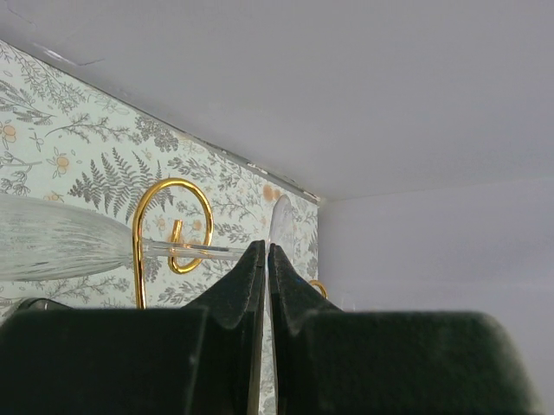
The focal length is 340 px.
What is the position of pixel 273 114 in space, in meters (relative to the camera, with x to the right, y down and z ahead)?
(0.006, -0.153, 0.539)

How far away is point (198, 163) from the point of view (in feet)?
1.906

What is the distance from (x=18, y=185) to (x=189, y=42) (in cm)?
23.8

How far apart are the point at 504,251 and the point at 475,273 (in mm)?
77

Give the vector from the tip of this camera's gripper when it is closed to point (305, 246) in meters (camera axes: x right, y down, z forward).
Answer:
(0.094, 0.075, 0.729)

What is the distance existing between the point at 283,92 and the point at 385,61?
0.459 feet

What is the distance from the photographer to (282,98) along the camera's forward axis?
1.619 feet

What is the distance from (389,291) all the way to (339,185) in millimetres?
296

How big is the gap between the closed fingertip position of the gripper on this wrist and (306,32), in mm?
306

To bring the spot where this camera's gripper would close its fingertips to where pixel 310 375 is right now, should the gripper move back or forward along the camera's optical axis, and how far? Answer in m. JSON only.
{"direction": "back", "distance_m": 0.117}

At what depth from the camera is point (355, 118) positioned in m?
0.548

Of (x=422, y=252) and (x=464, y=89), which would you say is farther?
(x=422, y=252)

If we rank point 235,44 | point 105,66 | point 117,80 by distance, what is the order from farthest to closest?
point 117,80, point 105,66, point 235,44

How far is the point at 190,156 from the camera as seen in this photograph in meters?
0.564

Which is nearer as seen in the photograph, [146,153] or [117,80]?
[117,80]

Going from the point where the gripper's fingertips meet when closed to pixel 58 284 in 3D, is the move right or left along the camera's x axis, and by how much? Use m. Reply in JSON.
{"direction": "left", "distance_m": 0.232}

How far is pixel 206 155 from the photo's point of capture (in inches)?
23.59

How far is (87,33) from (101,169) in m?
0.156

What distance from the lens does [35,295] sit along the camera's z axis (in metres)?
0.349

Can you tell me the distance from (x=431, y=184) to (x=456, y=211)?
0.287ft

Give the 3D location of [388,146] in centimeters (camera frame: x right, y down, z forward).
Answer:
(22.7, -12.3, 65.1)

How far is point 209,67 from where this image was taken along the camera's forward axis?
0.423 meters

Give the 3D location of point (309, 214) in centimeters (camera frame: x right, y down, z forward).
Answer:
(10.6, 1.1, 92.3)

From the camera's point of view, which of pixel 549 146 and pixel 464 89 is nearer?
pixel 464 89

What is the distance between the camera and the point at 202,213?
57.5cm

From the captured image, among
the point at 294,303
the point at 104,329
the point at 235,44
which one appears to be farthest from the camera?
the point at 235,44

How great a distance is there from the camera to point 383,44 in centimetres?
38.5
